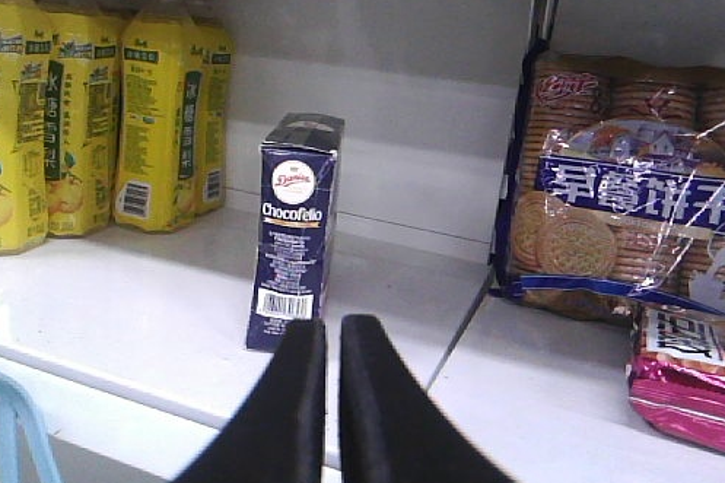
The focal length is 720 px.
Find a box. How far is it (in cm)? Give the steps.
Pixel: (293, 235)
Opposite edges: (261, 230), (332, 237)
Apparent size = √((332 − 261)² + (237 − 230)²) = 71 px
True size ≈ 4.0 cm
Distance = focal length × true size ÷ apparent size = 720 × 4.0 ÷ 71 = 40.6 cm
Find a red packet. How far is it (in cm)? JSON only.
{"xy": [716, 381], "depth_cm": 33.5}
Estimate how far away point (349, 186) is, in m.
0.668
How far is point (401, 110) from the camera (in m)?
0.637
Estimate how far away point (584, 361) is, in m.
0.439
